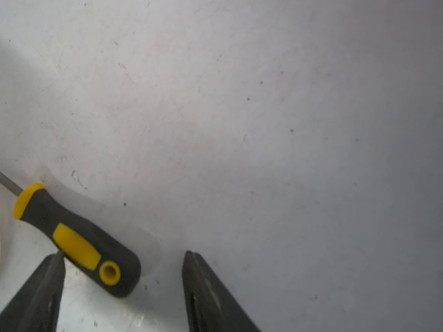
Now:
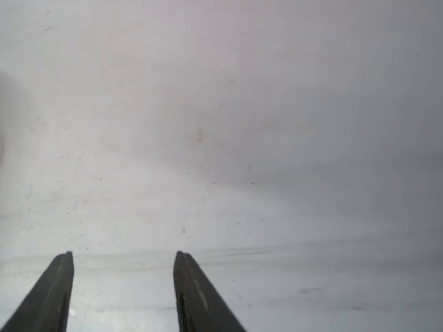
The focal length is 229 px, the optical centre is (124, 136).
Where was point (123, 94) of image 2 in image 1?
[276, 150]
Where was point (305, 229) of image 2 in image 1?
out of view
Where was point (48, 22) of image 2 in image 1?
out of view
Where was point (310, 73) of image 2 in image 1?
out of view
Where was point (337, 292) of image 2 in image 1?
out of view
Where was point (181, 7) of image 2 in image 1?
out of view
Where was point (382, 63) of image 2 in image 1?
out of view
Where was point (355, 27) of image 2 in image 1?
out of view
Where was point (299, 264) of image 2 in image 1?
out of view
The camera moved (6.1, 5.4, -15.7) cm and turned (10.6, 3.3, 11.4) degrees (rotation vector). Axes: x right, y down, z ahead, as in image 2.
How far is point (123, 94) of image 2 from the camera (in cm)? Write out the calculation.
Match in image 1: (276, 150)
Lens distortion: small
Corrected for the turn = (276, 150) rotated by (-10.6, -3.3, -11.4) degrees = (264, 163)
Shift in x = 264 - 123 = 141 px
Pixels from centre = 264 - 124 = 140 px
Depth = (focal length * move right - pixels from centre * move ahead) / shift = (229 * 6.1 - 140 * (-15.7)) / 141 = (1396.9 - (-2198)) / 141 = 3594.9 / 141 = 25.5 cm
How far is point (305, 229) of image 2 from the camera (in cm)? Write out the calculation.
Match in image 1: out of view, so can't triangulate
Depth by eye ≈ 20.0 cm
